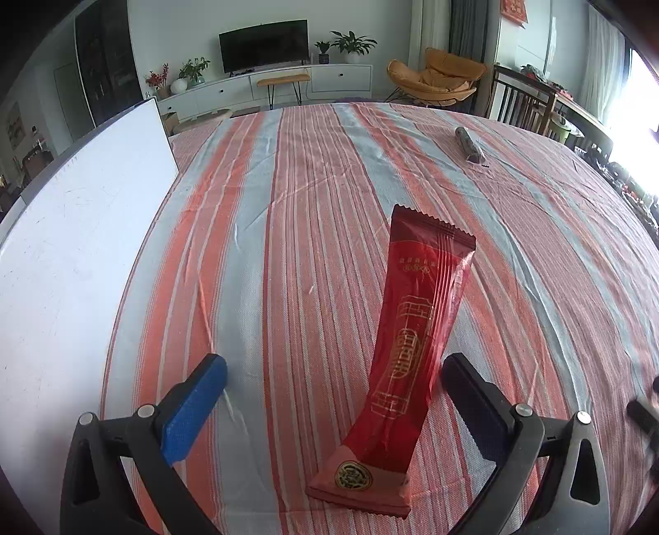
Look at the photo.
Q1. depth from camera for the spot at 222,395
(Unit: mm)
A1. about 102 millimeters

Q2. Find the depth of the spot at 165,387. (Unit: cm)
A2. about 10.2 centimeters

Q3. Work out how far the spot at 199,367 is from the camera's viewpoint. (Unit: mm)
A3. about 90 millimeters

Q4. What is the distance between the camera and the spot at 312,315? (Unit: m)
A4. about 0.127 meters

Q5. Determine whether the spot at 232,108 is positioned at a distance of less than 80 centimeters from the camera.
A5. no

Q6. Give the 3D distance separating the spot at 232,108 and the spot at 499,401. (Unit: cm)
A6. about 279.6 centimeters

